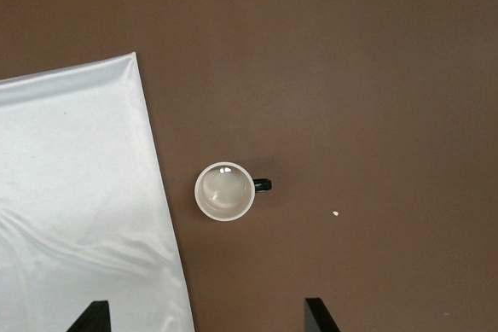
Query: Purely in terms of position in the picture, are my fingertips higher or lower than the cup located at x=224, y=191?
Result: Lower.
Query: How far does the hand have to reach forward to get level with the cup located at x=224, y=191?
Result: 0.443 m.
